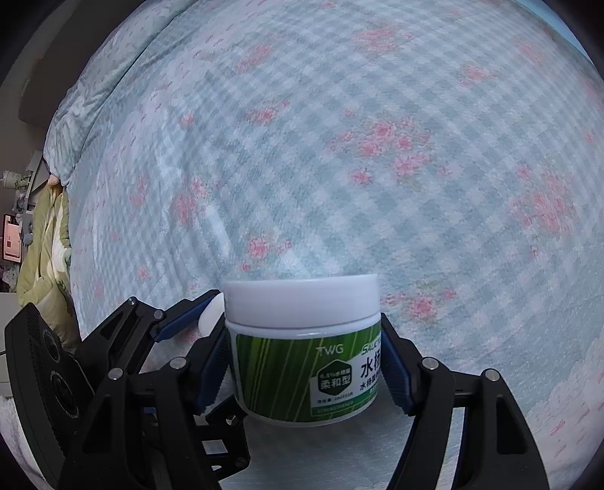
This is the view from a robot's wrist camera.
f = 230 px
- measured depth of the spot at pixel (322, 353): 7 cm
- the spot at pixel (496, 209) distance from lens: 9 cm
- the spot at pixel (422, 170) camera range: 11 cm
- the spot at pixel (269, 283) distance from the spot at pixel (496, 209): 12 cm
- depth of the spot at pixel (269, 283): 7 cm
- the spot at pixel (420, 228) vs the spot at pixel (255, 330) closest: the spot at pixel (255, 330)
